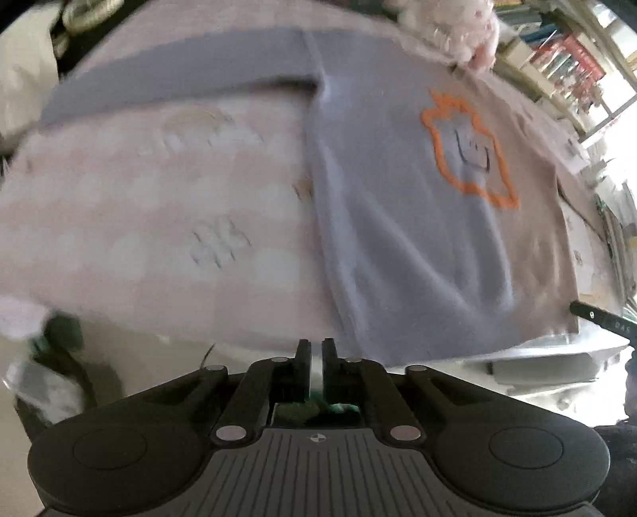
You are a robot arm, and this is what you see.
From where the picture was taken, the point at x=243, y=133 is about 223 millimeters away.
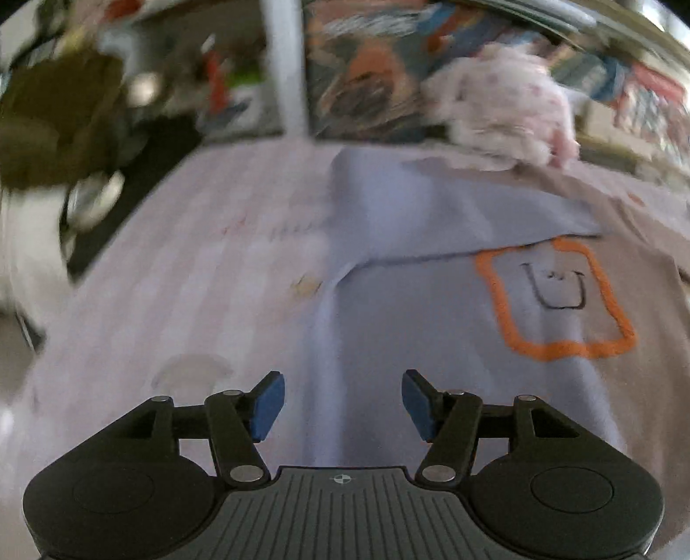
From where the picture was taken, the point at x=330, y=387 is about 194 millimeters away.
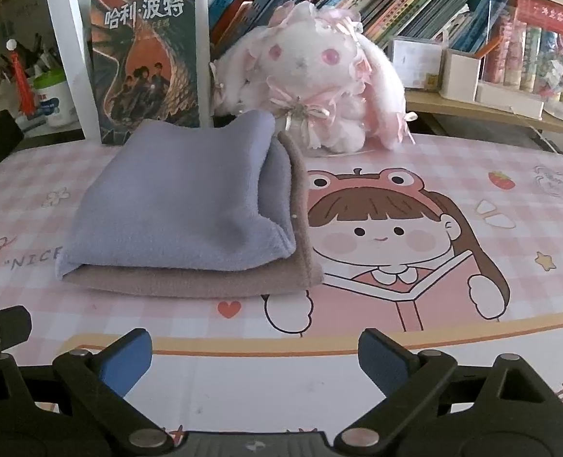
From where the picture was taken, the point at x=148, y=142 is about 348 millimeters away.
